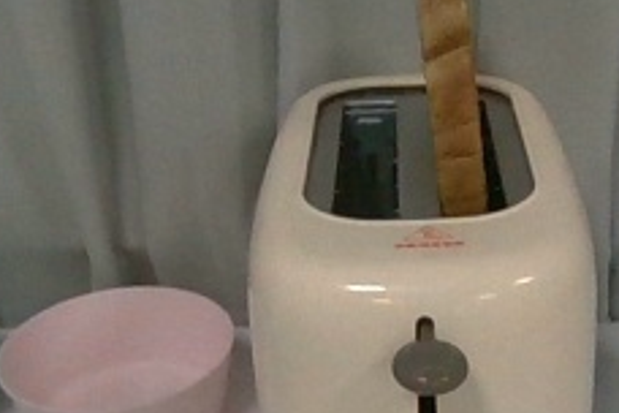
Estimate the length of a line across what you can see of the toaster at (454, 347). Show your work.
True span ≈ 12.0 cm
Edge pixels: (253, 347), (593, 347)
Apparent span = 593 − 253 = 340 px
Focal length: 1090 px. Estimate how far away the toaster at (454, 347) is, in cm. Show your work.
Distance = focal length × true span ÷ apparent span = 1090 × 12.0 ÷ 340 = 38.5 cm
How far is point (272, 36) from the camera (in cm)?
51.9
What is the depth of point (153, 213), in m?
0.573
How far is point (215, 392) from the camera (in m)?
0.526
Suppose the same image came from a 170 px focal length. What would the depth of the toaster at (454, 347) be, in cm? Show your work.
Distance = focal length × true span ÷ apparent span = 170 × 12.0 ÷ 340 = 6.0 cm
